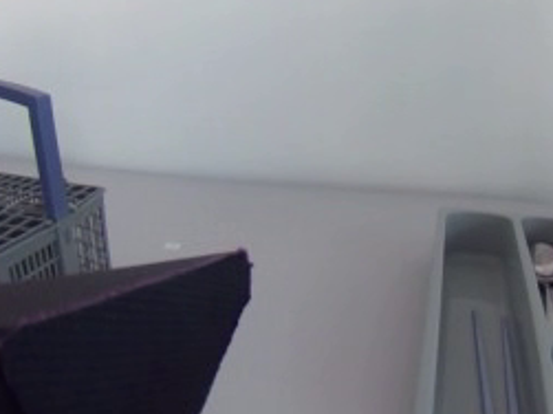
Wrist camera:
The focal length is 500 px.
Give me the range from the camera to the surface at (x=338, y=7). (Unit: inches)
approximately 28.8 inches

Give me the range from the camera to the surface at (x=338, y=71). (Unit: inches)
approximately 30.1 inches

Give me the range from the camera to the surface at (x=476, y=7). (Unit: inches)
approximately 26.9 inches

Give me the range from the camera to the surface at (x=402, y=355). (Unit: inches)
approximately 15.3 inches

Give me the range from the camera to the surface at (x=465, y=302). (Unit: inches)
approximately 18.2 inches

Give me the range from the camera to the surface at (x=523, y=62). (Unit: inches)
approximately 27.4 inches

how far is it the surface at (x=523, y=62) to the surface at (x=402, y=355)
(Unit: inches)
approximately 21.5 inches

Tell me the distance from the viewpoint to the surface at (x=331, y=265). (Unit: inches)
approximately 21.8 inches

